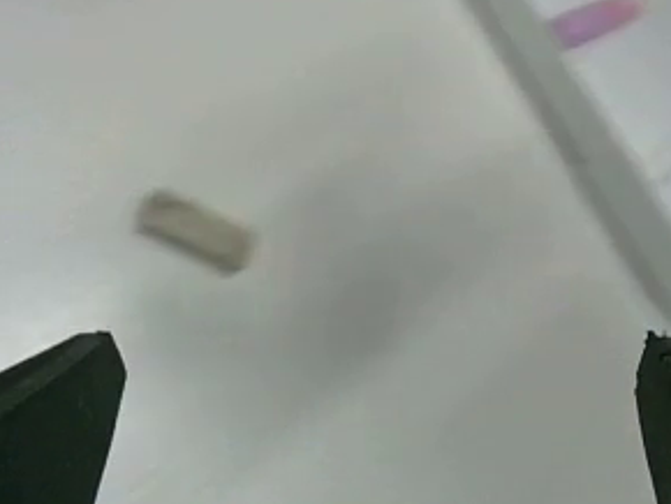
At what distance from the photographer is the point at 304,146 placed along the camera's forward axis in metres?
0.501

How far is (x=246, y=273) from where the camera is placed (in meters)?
0.461

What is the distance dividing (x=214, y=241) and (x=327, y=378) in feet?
0.298

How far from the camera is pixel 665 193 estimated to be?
25.49 inches

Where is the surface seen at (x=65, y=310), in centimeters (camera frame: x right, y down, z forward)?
(-11.8, 2.6, 41.1)

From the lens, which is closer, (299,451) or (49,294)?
(49,294)

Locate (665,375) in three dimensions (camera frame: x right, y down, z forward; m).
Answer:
(0.049, 0.018, 0.130)

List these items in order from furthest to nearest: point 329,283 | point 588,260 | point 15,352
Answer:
point 588,260, point 329,283, point 15,352

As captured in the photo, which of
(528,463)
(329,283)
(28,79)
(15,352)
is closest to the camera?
(15,352)

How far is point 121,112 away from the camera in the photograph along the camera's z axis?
45.2 centimetres

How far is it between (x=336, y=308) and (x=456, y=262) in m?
0.090

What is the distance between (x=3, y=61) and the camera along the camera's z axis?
431 mm

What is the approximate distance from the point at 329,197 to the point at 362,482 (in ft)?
0.500

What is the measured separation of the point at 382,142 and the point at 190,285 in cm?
15.3

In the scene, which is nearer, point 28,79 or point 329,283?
point 28,79

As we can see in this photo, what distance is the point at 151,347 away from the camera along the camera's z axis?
0.426 meters

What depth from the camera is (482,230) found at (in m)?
0.551

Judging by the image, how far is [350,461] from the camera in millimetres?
460

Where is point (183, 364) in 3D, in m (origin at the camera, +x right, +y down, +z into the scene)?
(-0.070, 0.052, 0.431)

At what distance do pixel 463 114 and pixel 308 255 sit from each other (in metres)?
0.157

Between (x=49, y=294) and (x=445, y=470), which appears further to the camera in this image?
(x=445, y=470)

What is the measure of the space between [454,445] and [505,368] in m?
0.061

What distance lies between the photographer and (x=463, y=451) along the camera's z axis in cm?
49.6
